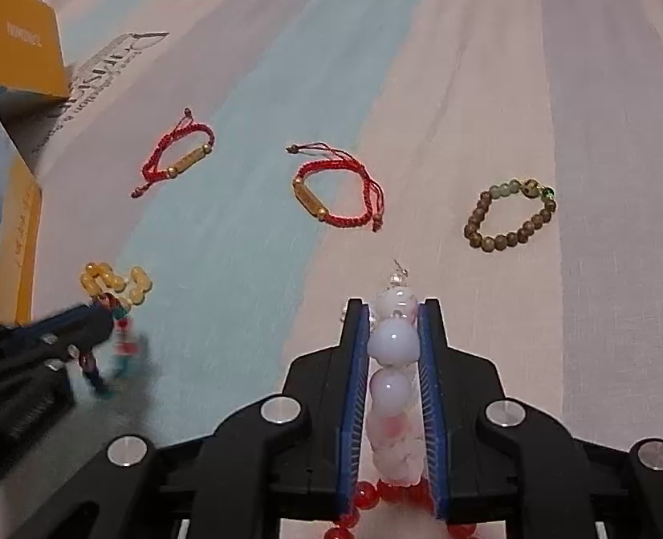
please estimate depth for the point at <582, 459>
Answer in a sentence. Seen from the camera, the point at <582, 459> lies at a depth of 6.2 centimetres.
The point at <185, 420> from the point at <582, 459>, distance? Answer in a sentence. The straight-line distance between the point at <185, 420> and the point at <582, 459> is 24.1 centimetres.
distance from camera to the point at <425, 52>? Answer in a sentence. The z-distance from the camera to the point at <425, 52> is 44.9 centimetres.
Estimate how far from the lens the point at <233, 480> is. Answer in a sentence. Relative to the camera, the point at <233, 480> sits at a depth of 6.5 centimetres.
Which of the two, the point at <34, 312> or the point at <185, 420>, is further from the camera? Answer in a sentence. Ranking the point at <34, 312> and the point at <185, 420> by depth, the farther comes out as the point at <34, 312>.
